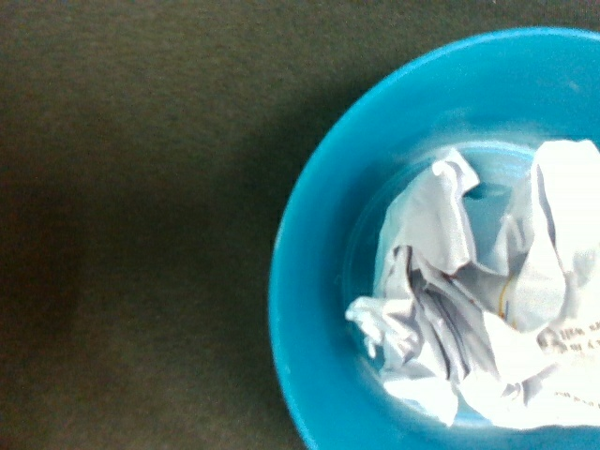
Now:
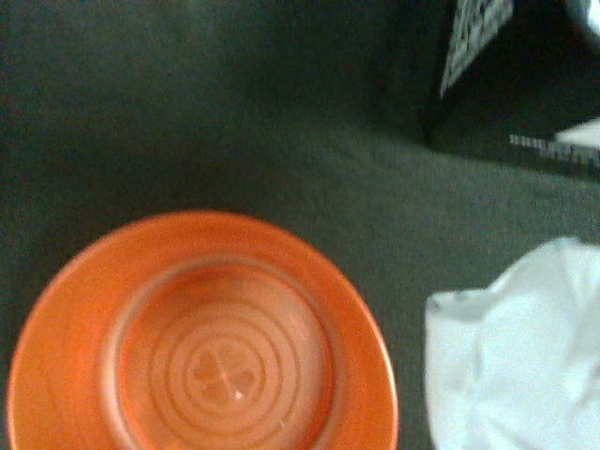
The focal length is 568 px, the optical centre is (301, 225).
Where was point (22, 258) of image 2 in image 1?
out of view
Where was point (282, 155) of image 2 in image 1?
out of view
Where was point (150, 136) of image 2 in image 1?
out of view
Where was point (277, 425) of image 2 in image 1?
out of view
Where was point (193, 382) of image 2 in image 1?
out of view
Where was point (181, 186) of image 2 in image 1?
out of view
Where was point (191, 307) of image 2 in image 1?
out of view
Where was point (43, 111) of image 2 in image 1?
out of view
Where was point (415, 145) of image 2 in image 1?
out of view
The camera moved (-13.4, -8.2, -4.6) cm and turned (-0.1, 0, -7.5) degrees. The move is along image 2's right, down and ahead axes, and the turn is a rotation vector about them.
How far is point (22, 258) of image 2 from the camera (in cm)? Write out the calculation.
Match in image 1: out of view, so can't triangulate
Depth ≈ 22.3 cm
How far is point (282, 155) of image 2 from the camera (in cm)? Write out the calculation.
Match in image 1: out of view, so can't triangulate
Depth ≈ 22.1 cm
